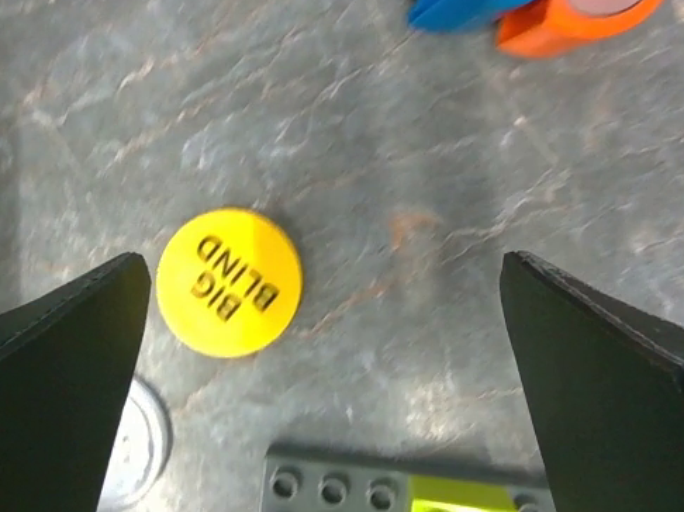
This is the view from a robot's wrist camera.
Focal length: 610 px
**How far ahead of the fingertips, along the approach axis, is the yellow big blind button in meters? Just the number.**
0.030

**Find the left/right offset of the yellow big blind button relative to the tips of the gripper. Report lengths in meters. Just the number. Count right as positive.**
-0.033

